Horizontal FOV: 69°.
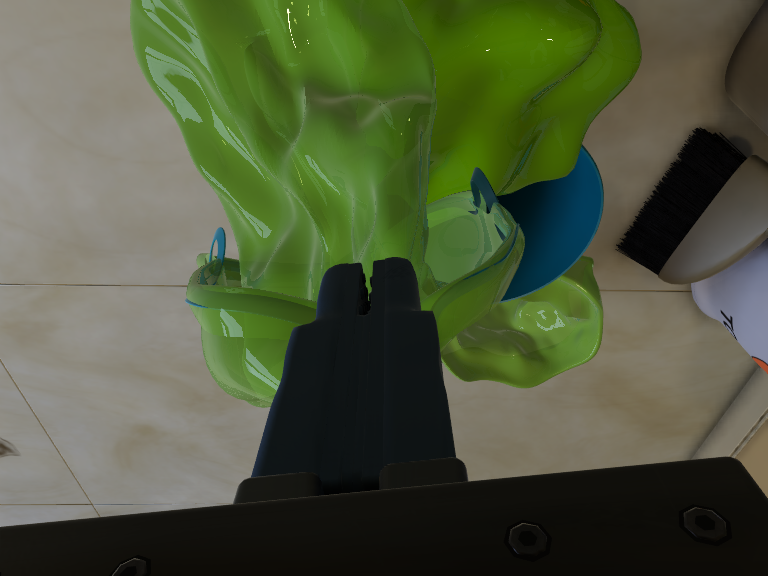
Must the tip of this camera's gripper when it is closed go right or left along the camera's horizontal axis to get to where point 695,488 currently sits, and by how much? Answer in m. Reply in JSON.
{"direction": "right", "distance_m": 0.036}

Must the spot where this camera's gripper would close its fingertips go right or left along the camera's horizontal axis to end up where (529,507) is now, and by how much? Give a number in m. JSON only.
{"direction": "right", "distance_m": 0.018}

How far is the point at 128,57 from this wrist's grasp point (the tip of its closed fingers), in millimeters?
747

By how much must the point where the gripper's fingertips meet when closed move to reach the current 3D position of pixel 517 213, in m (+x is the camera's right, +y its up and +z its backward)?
(0.185, 0.106, -0.602)

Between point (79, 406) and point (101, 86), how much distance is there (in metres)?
0.77

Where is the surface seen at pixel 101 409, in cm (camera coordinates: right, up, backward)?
(-63.4, -27.3, -124.3)

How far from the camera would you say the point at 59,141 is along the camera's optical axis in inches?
32.17

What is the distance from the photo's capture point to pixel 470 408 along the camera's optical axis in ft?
4.17

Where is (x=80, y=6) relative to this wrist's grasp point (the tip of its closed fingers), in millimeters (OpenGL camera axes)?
(-380, 360, -545)

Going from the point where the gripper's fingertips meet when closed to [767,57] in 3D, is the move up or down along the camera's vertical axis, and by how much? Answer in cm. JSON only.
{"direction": "up", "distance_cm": 28.9}

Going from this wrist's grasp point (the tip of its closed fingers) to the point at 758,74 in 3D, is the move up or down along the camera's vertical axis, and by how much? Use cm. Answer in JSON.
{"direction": "up", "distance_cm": 27.3}

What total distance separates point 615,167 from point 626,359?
479 millimetres

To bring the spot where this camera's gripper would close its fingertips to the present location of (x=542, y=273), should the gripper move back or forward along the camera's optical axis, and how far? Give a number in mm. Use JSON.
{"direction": "forward", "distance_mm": 520}

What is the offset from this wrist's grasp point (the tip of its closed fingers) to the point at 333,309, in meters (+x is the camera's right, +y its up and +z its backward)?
(-0.009, 0.000, 0.028)

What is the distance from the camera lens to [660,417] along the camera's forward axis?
51.62 inches

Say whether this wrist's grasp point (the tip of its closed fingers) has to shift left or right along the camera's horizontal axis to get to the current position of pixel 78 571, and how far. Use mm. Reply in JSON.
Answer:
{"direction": "left", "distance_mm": 32}

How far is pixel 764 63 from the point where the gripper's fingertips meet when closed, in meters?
0.77

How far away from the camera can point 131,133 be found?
0.81 m

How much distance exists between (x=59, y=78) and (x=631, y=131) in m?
0.82

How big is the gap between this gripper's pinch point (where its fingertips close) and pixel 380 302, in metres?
0.03
